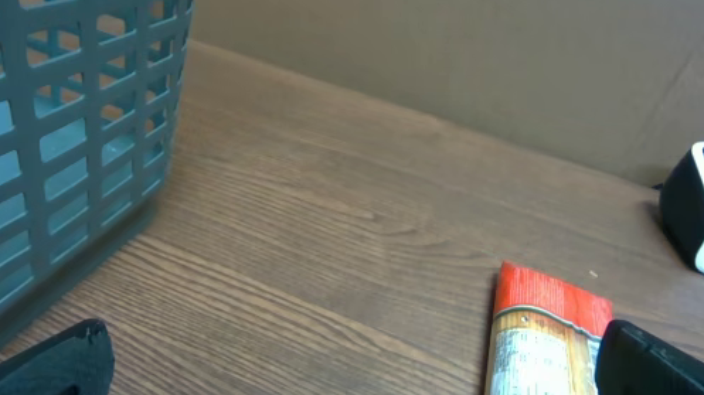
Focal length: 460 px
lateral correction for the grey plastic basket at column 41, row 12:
left
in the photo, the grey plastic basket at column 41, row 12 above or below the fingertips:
above
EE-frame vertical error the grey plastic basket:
6 centimeters up
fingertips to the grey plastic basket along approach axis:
11 centimeters
